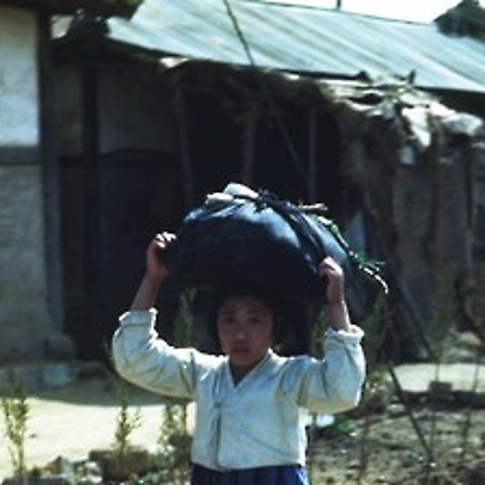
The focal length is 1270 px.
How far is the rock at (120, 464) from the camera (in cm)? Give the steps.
Endpoints: (89, 459), (152, 455)
Actual size: about 33.7 cm
Size in pixels = sqrt((152 - 89)^2 + (459 - 455)^2) = 63 px
Distance = focal length * actual size / size in pixels = 1270 * 33.7 / 63 = 679.3 cm
